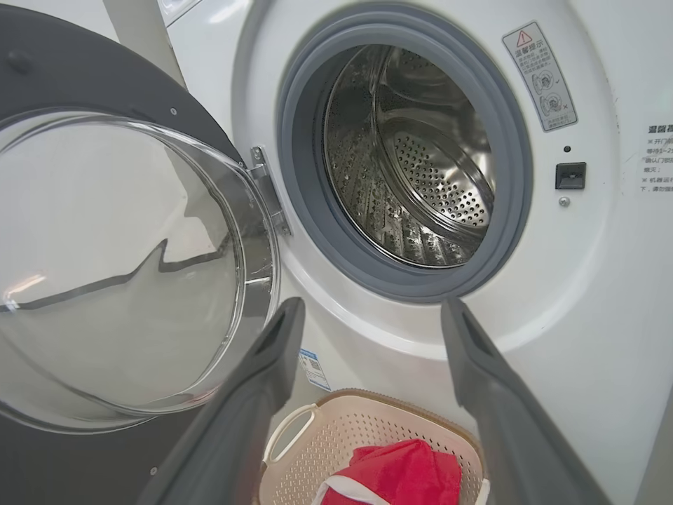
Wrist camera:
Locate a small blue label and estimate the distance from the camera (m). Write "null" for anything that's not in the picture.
(314, 368), 0.654 m
